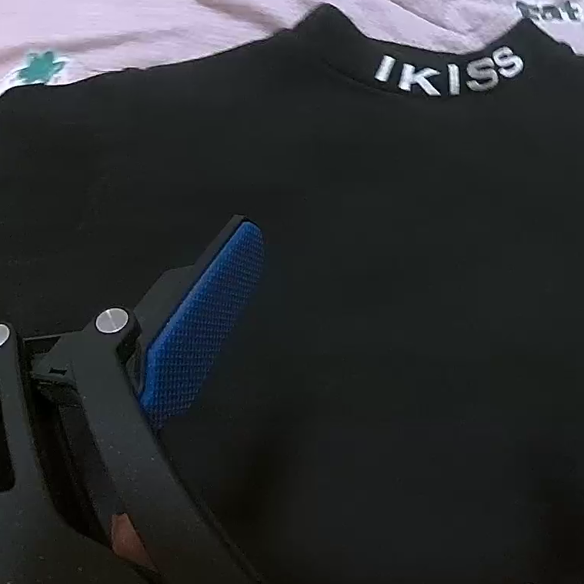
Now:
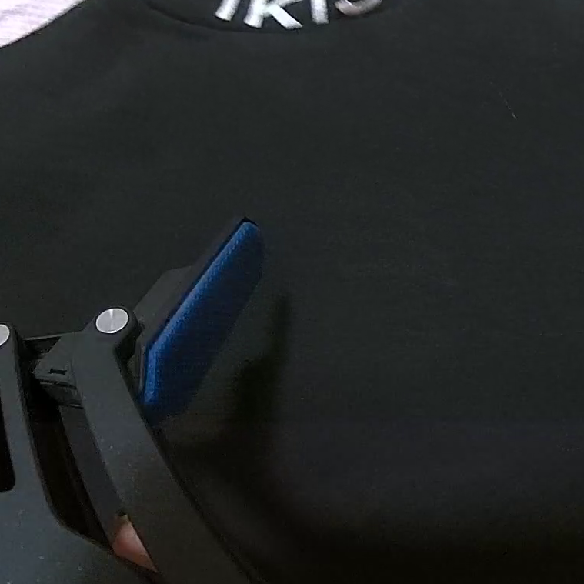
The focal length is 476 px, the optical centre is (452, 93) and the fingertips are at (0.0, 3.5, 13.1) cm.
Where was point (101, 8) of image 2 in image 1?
[276, 53]
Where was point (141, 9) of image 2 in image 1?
[313, 61]
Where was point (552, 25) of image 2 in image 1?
out of view
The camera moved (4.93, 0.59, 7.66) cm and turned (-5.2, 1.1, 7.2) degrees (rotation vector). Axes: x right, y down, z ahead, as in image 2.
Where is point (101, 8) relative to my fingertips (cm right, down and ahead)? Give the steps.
Same point in image 1: (276, 53)
Lens distortion: too large to triangulate
Depth ≈ 16.5 cm
Right of the camera ≈ -15.5 cm
Down from the camera ≈ -3.7 cm
From the fingertips = (right, down, depth) − fingertips = (-15.5, -3.7, 16.5) − (0.0, 3.5, 13.1) = (-15.5, -7.2, 3.4) cm
Would closing now pinch that exact spot? no
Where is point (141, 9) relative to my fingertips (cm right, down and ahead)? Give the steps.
Same point in image 1: (313, 61)
Lens distortion: too large to triangulate
Depth ≈ 17.0 cm
Right of the camera ≈ -13.3 cm
Down from the camera ≈ -3.6 cm
From the fingertips = (right, down, depth) − fingertips = (-13.3, -3.6, 17.0) − (0.0, 3.5, 13.1) = (-13.3, -7.1, 3.9) cm
Would closing now pinch that exact spot? no
